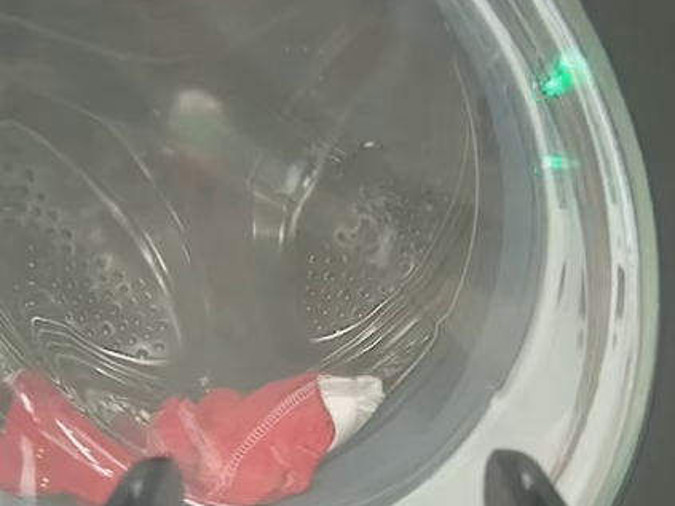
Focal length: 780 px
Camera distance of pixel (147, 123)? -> ~13.7 inches
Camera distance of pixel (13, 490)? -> ~13.7 inches
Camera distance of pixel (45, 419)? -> ~14.5 inches
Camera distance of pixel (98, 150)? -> ~13.7 inches
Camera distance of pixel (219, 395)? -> ~15.2 inches
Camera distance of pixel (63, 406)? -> ~14.6 inches
